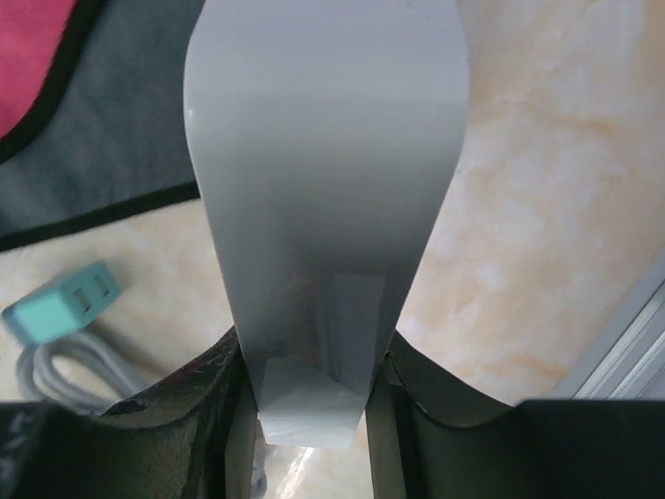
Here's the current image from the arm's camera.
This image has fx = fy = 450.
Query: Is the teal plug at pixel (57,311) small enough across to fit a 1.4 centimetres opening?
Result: No.
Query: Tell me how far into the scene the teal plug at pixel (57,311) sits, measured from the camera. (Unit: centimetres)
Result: 23.8 centimetres.
